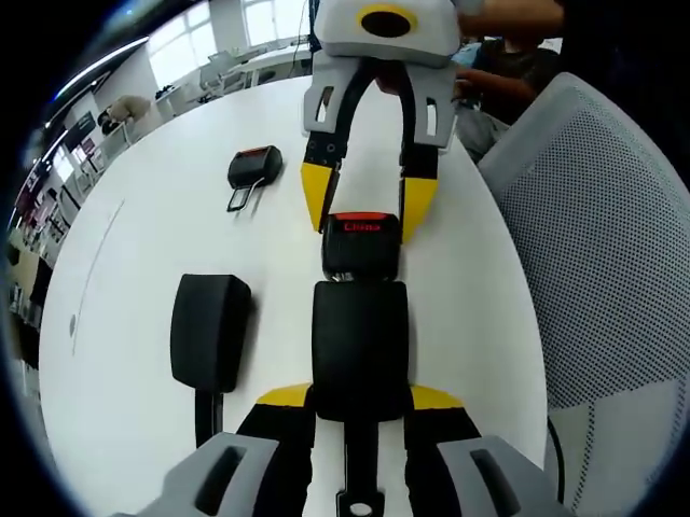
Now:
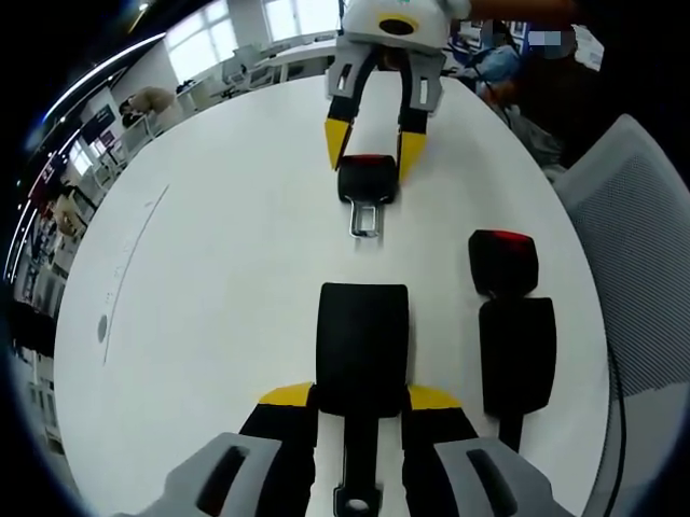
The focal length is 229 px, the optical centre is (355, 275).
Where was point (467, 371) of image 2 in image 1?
[309, 359]
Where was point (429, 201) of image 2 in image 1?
hidden
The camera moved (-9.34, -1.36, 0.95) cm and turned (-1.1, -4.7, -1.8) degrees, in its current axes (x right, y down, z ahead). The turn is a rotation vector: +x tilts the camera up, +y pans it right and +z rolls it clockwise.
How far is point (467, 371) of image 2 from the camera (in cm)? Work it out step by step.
Match in image 1: (309, 359)
Lens distortion: too large to triangulate
Estimated depth ≈ 12.8 cm
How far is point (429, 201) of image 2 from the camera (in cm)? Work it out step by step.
Match in image 1: hidden, so can't triangulate
Estimated depth ≈ 19.0 cm
